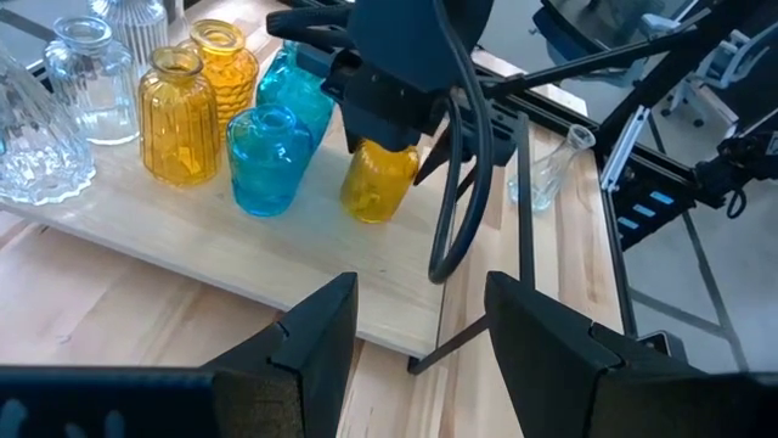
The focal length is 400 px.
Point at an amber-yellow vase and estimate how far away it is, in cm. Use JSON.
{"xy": [179, 123], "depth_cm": 30.9}
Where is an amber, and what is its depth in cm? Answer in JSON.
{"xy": [216, 40], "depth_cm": 33.5}
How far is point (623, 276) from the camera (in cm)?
56.5
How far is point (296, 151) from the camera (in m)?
0.319
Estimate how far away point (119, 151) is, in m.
0.354
